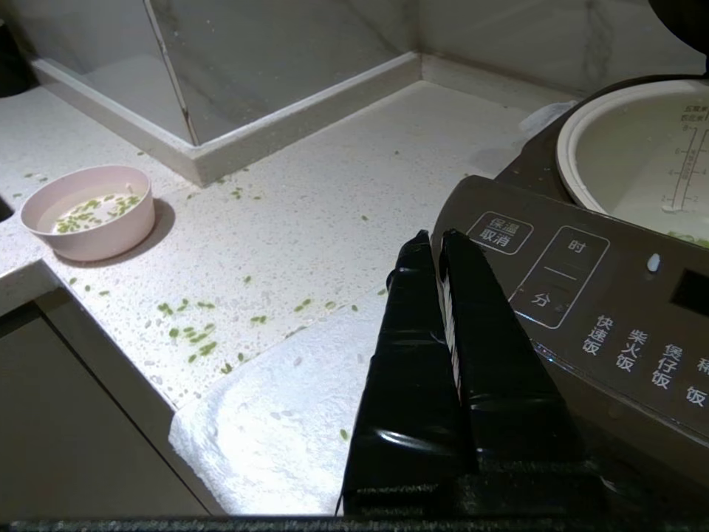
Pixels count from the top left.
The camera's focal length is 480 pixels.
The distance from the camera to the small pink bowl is 18.0 inches.
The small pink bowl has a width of 4.8 inches.
